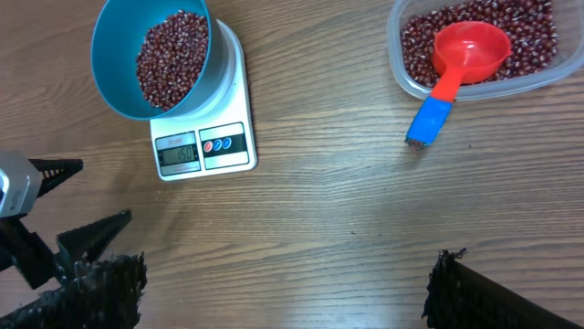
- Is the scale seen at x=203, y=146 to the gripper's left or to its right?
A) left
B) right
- A)
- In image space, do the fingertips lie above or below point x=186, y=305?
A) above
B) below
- A)
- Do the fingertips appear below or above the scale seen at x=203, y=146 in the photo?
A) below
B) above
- A)
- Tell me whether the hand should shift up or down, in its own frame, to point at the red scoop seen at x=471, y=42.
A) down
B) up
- B)
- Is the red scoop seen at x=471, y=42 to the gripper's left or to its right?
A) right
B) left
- A)
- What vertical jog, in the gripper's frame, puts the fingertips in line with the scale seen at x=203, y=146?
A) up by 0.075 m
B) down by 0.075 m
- B)
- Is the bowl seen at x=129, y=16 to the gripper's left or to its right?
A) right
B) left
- B)
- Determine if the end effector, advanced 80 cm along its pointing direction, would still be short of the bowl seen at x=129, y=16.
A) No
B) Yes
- A)
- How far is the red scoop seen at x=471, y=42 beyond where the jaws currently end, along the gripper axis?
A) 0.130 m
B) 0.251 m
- B)
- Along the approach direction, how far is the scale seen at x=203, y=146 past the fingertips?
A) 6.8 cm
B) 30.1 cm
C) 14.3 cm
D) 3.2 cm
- B)
